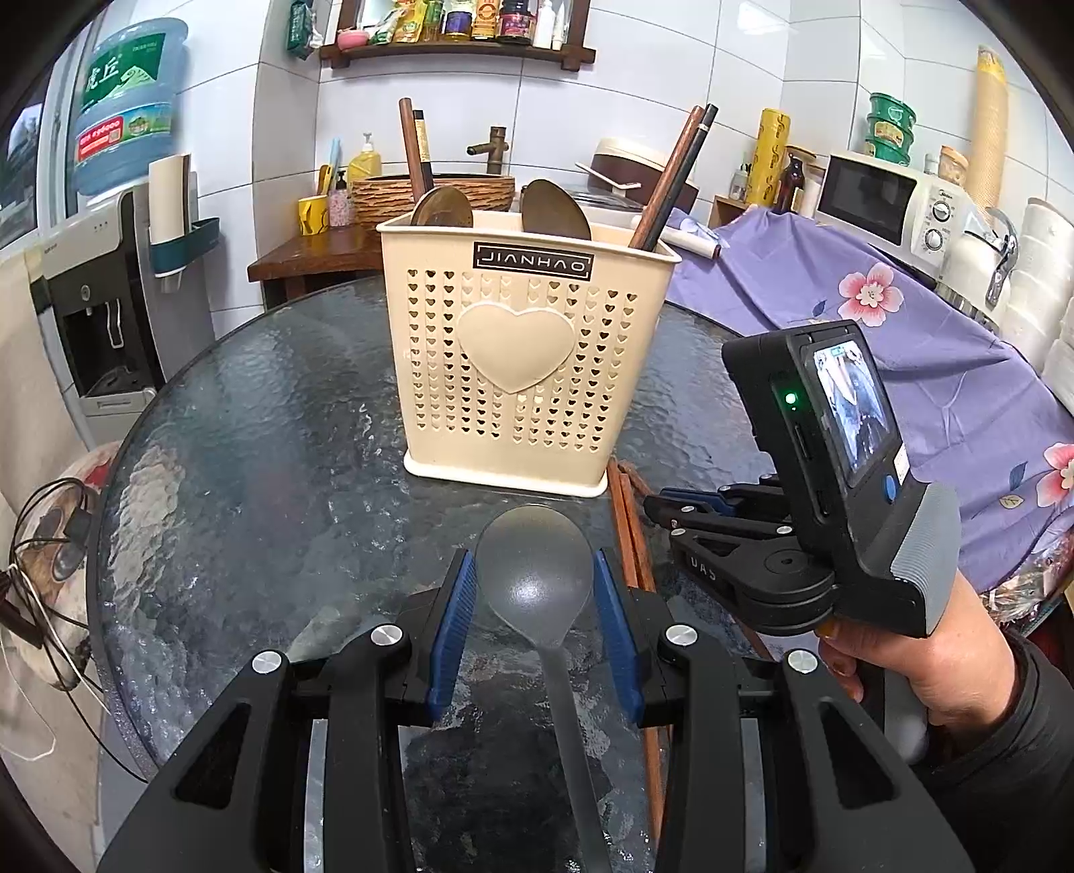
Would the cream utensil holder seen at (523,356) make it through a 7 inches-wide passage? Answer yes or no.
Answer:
yes
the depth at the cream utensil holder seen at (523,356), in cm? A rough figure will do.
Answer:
20
